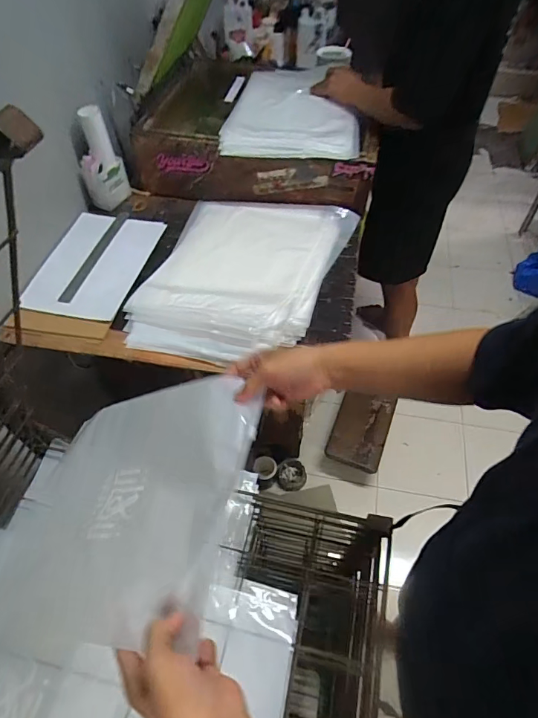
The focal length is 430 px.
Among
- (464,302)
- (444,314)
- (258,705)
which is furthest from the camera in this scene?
(464,302)

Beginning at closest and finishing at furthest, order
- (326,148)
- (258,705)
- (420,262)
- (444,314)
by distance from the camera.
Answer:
(258,705)
(326,148)
(420,262)
(444,314)

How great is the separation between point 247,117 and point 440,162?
0.468m

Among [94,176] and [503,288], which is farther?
[503,288]

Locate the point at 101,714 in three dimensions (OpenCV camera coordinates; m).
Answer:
(-0.216, 0.459, 0.554)

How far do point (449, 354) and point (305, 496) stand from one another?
3.248 feet

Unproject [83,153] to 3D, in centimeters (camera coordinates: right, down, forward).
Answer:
(-42.3, -46.8, 97.8)

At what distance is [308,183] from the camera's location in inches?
39.65

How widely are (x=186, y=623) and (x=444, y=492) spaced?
1.229m

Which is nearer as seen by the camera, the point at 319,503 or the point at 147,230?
the point at 147,230

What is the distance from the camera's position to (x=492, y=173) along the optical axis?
7.254 ft

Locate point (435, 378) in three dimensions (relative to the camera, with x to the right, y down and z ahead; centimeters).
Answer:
(19.0, 2.2, 48.8)

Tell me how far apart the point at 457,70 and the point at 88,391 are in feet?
3.269

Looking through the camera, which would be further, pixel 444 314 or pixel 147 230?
pixel 444 314

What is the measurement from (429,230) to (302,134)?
48.2cm

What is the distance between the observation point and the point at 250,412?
0.511m

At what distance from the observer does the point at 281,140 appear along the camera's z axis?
97.4 centimetres

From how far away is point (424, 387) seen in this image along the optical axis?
49.3cm

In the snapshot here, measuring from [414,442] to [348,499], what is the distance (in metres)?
0.311

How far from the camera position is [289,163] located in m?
0.974

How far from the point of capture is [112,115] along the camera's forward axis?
108.0cm

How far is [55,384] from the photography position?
867 mm

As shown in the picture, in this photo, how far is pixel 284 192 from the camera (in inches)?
40.78
